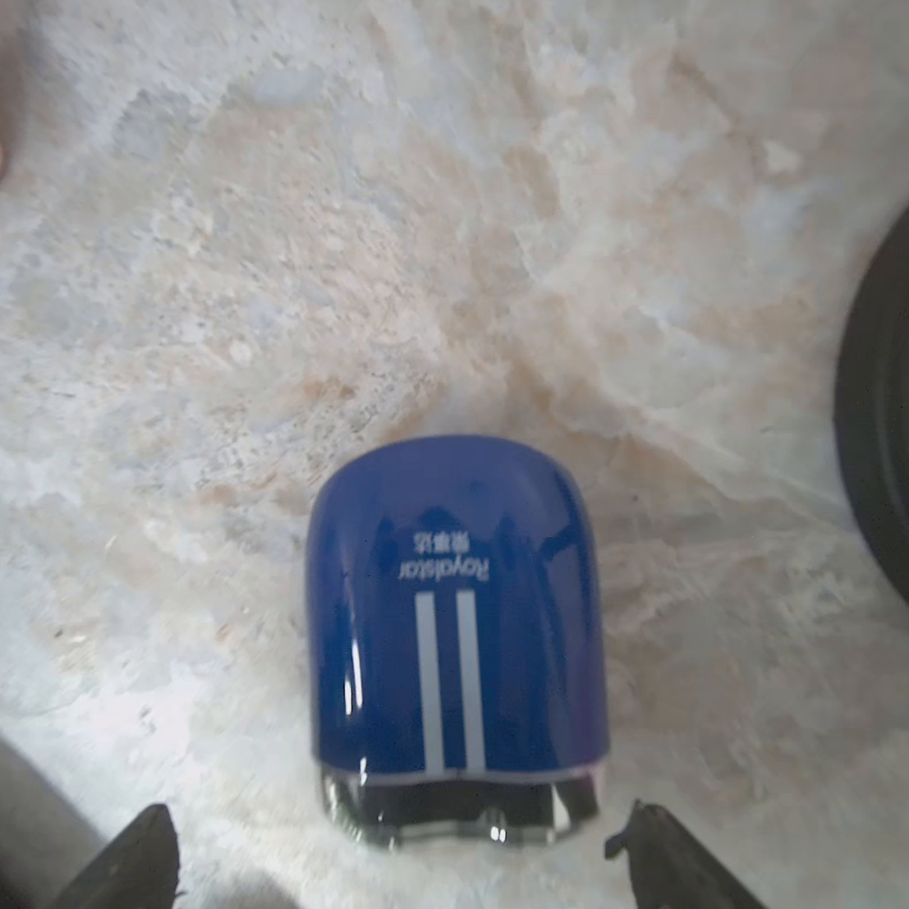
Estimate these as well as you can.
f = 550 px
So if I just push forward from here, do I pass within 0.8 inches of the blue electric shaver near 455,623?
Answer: No.
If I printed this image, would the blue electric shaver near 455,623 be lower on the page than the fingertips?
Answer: No.
